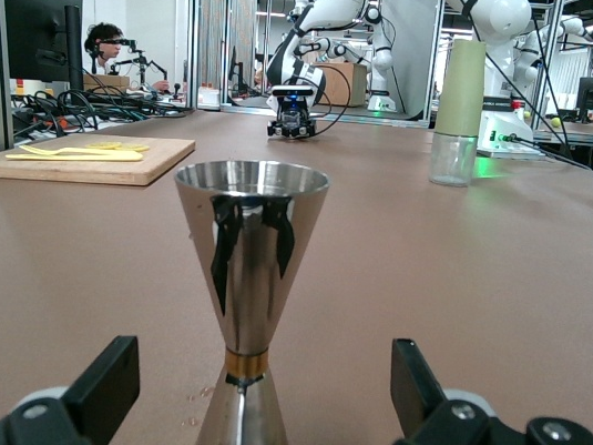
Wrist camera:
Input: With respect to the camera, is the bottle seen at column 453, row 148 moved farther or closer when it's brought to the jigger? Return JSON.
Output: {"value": "closer"}
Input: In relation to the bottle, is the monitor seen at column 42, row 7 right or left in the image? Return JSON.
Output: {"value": "left"}
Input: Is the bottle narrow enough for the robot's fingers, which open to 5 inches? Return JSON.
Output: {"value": true}
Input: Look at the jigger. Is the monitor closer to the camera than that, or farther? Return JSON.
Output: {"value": "farther"}
